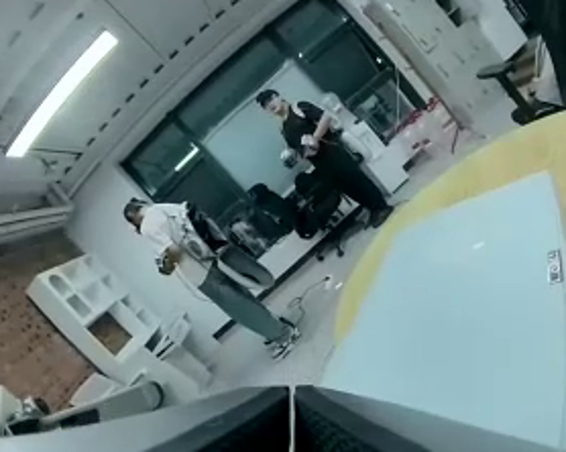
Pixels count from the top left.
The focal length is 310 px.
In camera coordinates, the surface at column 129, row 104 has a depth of 3.61 m.
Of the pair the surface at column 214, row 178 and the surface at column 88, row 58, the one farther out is the surface at column 214, row 178.
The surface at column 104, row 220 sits 3.86 m from the camera.
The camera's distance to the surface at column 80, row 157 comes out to 3.68 m.
